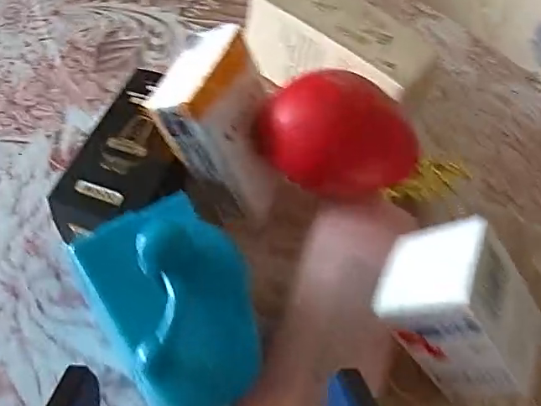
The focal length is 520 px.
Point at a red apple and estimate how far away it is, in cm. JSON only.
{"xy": [330, 129], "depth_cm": 18.3}
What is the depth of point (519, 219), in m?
0.253
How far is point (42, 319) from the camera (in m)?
0.215
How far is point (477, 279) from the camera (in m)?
0.155
